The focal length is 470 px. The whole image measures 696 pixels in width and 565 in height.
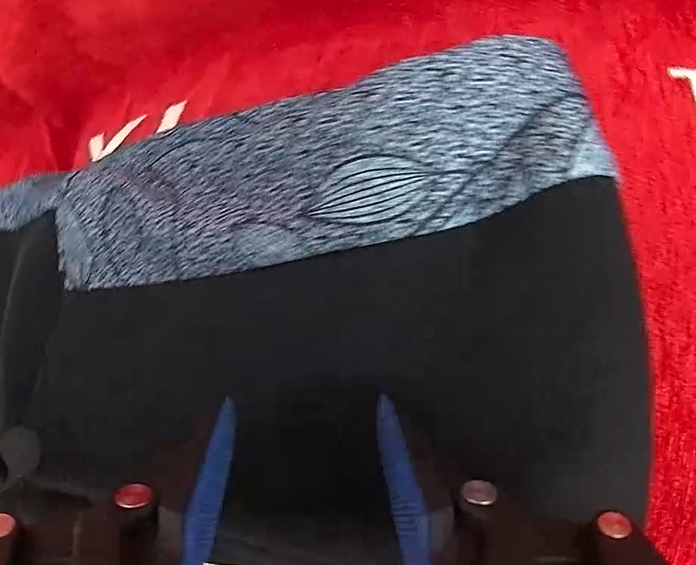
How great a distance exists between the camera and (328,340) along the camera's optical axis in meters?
0.14

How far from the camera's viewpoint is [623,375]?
4.62 inches

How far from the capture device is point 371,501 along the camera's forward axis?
0.409 ft

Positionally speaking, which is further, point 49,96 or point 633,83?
point 49,96

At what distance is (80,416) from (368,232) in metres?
0.14

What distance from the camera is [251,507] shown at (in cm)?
13.2

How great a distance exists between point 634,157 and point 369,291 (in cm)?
13.4

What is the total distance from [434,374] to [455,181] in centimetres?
6.0

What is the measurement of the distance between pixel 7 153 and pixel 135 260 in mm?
307

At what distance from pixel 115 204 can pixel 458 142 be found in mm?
142

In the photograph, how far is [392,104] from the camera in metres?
0.15

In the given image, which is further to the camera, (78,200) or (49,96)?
(49,96)

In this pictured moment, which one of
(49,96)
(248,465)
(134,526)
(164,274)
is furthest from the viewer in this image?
(49,96)

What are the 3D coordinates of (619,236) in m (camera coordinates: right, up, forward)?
(0.085, 0.014, 0.128)

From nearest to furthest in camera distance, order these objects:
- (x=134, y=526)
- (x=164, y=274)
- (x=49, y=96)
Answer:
(x=134, y=526), (x=164, y=274), (x=49, y=96)

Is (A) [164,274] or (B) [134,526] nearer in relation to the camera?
(B) [134,526]

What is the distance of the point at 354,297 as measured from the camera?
0.474ft

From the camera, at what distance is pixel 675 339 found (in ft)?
0.50

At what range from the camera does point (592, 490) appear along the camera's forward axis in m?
0.11

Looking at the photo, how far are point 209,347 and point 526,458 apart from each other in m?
0.11

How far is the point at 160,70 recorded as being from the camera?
26.4 centimetres

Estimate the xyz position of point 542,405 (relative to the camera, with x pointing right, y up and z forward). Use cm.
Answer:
(5.5, -3.4, 12.0)

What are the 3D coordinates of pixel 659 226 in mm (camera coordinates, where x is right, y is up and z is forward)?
(130, 23, 163)
